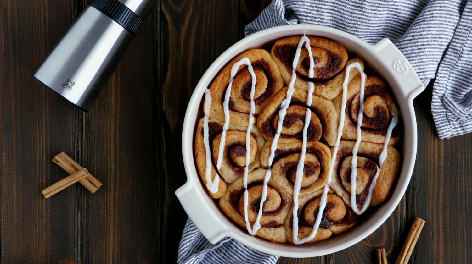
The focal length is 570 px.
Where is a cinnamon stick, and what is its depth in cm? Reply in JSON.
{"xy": [75, 168], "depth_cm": 73.9}
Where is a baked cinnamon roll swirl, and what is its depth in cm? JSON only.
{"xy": [322, 61], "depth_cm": 65.8}
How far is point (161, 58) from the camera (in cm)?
74.4
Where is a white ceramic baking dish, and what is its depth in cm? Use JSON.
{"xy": [356, 233], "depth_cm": 65.7}
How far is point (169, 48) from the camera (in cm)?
74.4
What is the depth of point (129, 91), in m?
0.746
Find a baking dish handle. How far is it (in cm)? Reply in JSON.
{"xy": [399, 70], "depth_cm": 64.0}
